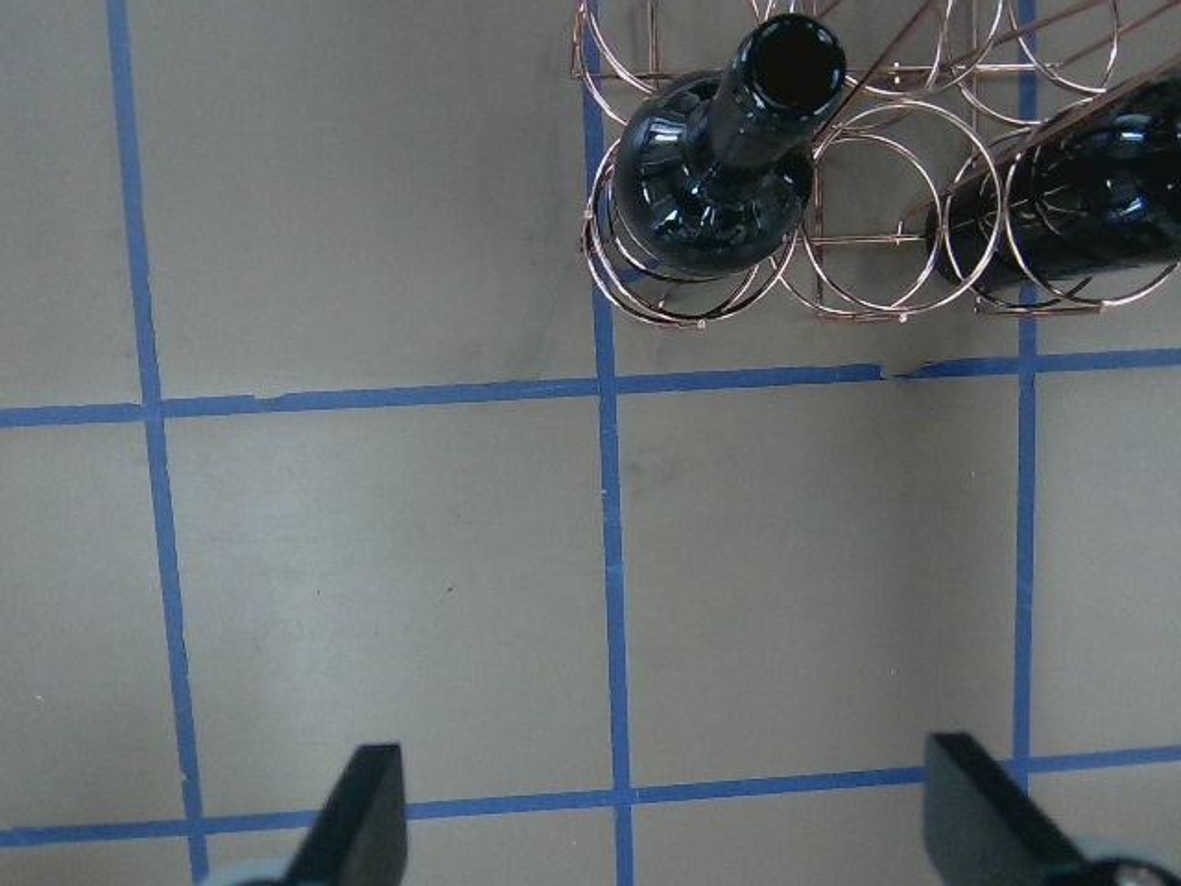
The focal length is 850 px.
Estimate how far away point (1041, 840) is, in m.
0.111
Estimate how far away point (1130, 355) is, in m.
0.481
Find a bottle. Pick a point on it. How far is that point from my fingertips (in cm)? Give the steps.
Where the fingertips would meet: at (659, 757), depth ≈ 16.0 cm
Bottle: at (711, 185), depth ≈ 27.8 cm
Ahead = object depth - fingertip depth = 27.8 - 16.0 = 11.8 cm
Right of the fingertips ≈ 2.5 cm
Down from the fingertips ≈ -14.2 cm
Distance = √(ahead² + right² + down²) = √(11.8² + 2.5² + (-14.2)²) = 18.6 cm
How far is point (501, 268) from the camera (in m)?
0.459
